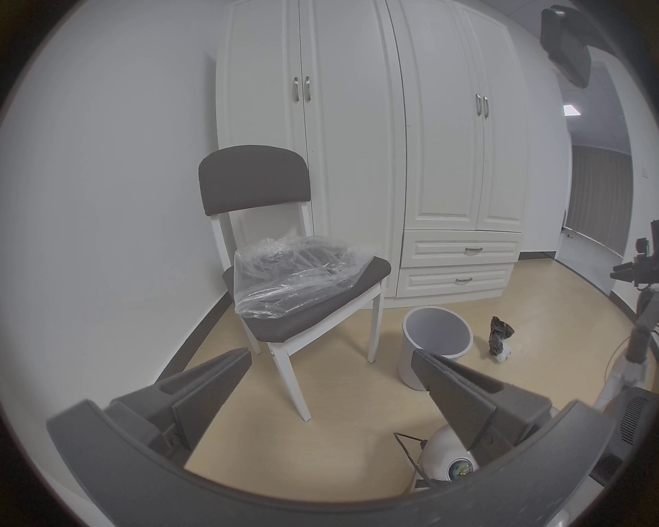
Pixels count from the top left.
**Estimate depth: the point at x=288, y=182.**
59.0 centimeters

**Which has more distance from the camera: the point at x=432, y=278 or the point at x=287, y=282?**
the point at x=432, y=278

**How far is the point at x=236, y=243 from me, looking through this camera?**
81.2 centimeters

